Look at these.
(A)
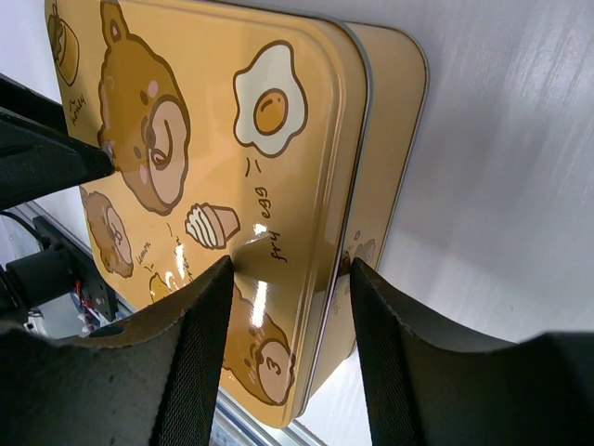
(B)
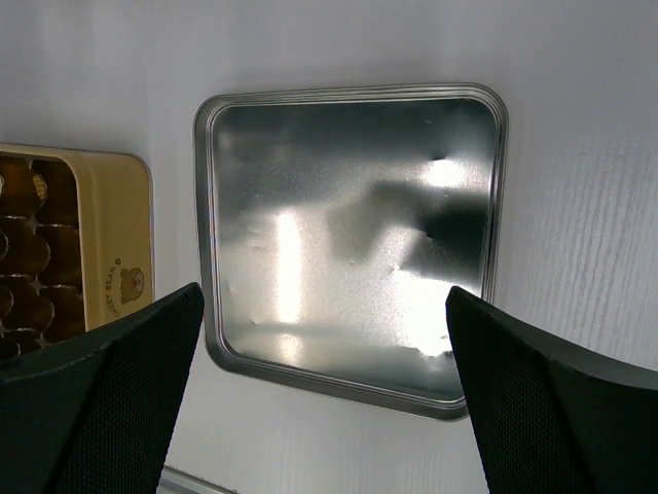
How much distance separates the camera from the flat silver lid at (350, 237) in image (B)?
24.4 cm

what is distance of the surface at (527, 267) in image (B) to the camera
21.2 cm

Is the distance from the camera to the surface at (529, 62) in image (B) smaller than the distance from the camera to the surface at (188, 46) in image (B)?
yes

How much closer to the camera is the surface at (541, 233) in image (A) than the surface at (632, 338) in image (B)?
7.1 cm

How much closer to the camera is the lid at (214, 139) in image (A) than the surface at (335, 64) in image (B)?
10.3 cm

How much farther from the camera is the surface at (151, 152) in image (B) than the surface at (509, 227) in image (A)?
15.1 cm

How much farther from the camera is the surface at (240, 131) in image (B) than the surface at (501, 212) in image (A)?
12.2 cm

